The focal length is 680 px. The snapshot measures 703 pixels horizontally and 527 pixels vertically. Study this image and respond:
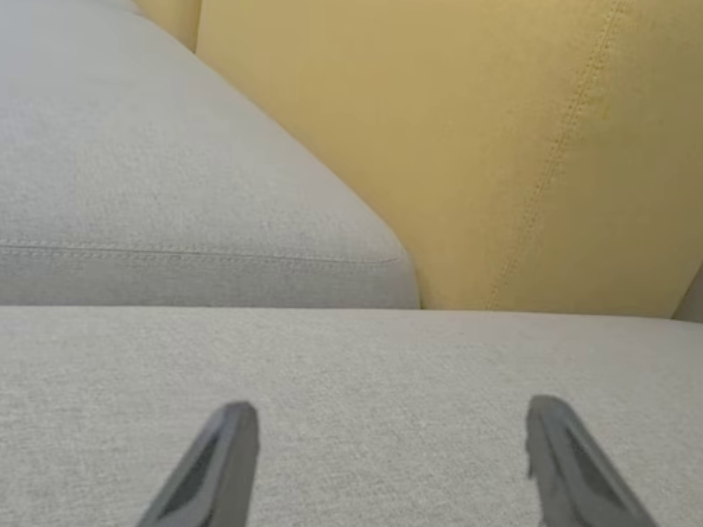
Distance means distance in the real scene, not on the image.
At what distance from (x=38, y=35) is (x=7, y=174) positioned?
0.487m

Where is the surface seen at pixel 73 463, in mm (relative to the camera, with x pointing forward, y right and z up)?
(240, -99, -71)

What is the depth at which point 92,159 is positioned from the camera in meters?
0.589

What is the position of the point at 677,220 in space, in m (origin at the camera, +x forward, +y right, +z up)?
(0.694, 0.334, 0.044)

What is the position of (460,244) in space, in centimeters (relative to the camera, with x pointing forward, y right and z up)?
(69.0, 11.0, 1.8)

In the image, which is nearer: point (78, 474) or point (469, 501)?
point (78, 474)

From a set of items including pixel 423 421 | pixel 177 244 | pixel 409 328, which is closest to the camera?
pixel 423 421

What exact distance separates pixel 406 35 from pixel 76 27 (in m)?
0.557

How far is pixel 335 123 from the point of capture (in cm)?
93.0

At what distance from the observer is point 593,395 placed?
38.8 cm

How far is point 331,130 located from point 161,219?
0.424 meters

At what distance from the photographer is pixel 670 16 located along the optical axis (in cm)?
58.7

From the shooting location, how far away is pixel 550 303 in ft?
2.225

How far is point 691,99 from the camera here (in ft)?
2.046

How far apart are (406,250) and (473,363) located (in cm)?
37.2

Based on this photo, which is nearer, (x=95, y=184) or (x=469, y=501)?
(x=469, y=501)

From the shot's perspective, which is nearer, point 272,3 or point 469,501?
point 469,501

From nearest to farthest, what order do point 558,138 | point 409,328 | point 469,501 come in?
point 469,501 < point 409,328 < point 558,138

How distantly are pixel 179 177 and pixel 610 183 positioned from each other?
386mm

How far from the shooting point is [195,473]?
0.287 ft

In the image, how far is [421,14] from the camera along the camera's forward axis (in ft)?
2.553

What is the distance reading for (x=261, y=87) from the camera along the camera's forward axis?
1.164 m

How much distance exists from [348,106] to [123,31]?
506mm
